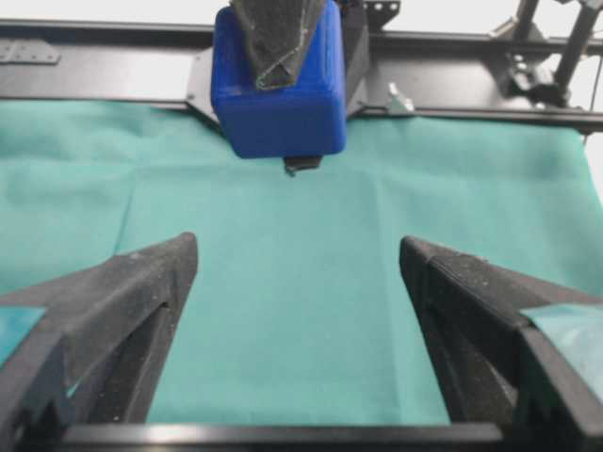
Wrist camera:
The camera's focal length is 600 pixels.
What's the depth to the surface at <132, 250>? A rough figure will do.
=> 0.54 m
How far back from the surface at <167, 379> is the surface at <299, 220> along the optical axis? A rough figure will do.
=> 0.11 m
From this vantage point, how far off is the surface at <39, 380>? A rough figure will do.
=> 0.09 m
